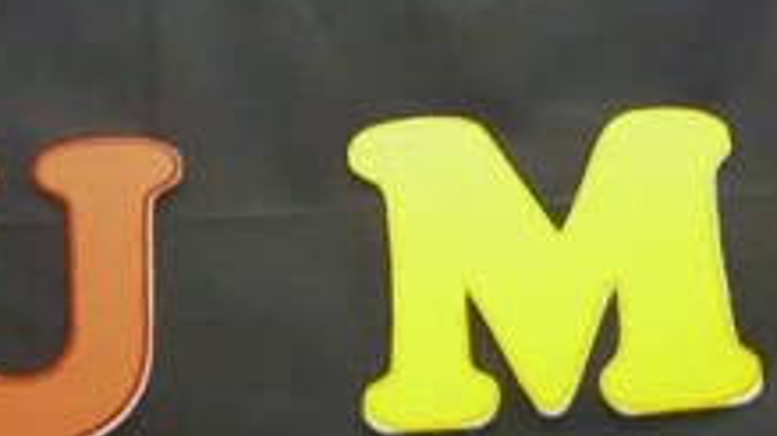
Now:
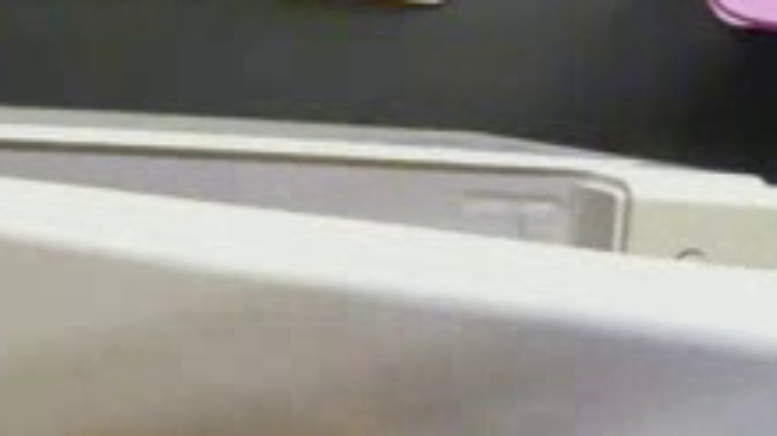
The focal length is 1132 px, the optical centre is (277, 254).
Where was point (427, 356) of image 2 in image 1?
out of view
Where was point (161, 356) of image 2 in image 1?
out of view
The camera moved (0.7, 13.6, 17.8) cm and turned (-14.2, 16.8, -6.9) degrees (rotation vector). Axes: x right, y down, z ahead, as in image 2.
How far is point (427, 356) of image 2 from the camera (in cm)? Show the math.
Match in image 1: out of view, so can't triangulate
Depth ≈ 13.8 cm
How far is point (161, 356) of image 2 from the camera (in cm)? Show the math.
Match in image 1: out of view, so can't triangulate
Depth ≈ 15.2 cm
